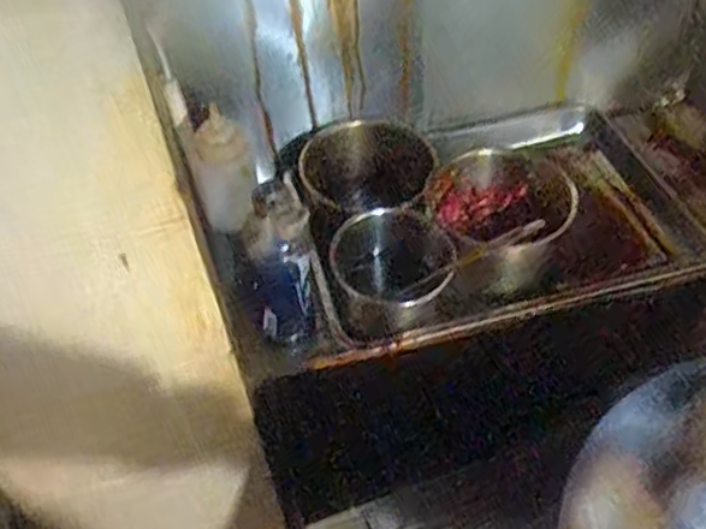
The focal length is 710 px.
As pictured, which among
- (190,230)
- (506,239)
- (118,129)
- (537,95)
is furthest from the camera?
(537,95)

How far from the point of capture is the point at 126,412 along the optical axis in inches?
32.28

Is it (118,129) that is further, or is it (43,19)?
(118,129)

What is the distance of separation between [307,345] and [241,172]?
0.217m

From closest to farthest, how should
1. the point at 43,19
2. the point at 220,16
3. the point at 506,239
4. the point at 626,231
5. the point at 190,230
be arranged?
the point at 43,19
the point at 190,230
the point at 220,16
the point at 506,239
the point at 626,231

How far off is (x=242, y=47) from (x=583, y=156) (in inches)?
22.15

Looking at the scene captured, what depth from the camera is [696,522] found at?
0.688 metres

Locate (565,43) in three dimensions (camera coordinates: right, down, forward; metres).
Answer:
(0.313, -0.324, 1.040)

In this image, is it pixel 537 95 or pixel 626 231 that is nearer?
pixel 626 231

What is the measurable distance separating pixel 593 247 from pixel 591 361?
0.173 metres

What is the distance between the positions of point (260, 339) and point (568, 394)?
44.1cm

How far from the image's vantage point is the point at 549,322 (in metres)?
0.928

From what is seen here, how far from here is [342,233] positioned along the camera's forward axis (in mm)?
837

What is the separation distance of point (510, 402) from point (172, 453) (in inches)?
17.80

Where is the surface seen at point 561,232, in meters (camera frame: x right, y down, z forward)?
(0.251, -0.038, 0.854)

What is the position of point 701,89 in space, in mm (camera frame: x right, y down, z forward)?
(525, -263, 1063)

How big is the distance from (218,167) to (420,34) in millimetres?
366

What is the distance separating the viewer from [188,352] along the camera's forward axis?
77.7 cm

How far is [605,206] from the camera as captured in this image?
0.877m

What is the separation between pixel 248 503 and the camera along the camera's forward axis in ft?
3.121

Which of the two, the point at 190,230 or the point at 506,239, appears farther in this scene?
the point at 506,239

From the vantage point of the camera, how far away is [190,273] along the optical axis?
2.261 feet

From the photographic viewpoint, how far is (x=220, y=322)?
760 millimetres
